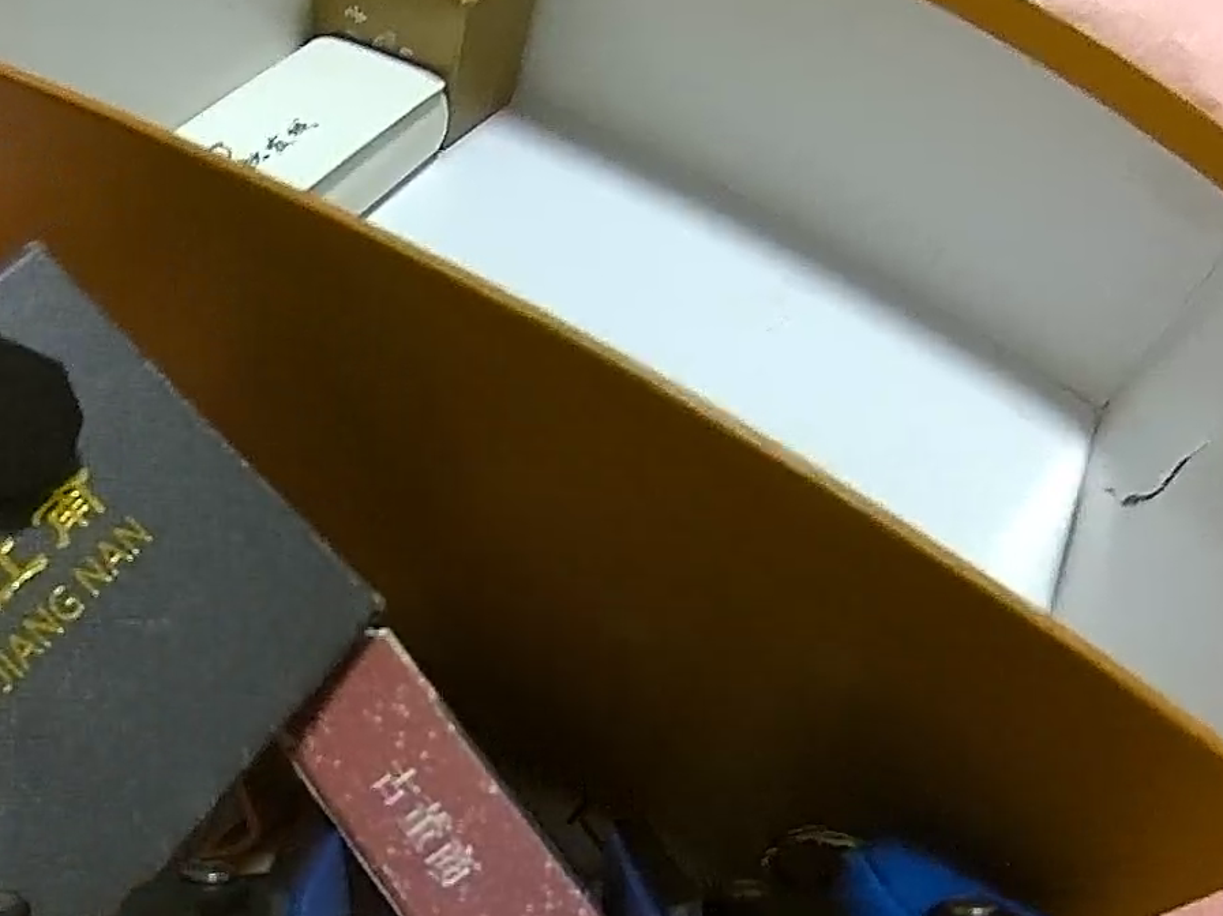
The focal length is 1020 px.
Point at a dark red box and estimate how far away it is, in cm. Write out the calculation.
Position in the image: (446, 817)
Endpoints: (370, 877), (498, 781)
Size in pixels = √((498 - 370)² + (877 - 781)²) = 160 px
Physical size ≈ 2.1 cm
Distance from the camera = focal length · physical size / size in pixels = 1020 · 2.1 / 160 = 13.4 cm
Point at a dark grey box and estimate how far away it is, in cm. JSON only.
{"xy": [10, 578], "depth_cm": 11.5}
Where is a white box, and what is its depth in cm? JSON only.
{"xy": [316, 121], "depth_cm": 27.1}
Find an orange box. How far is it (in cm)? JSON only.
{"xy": [637, 524], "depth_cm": 13.5}
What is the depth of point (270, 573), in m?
0.13
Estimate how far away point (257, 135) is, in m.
0.27
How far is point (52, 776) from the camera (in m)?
0.11
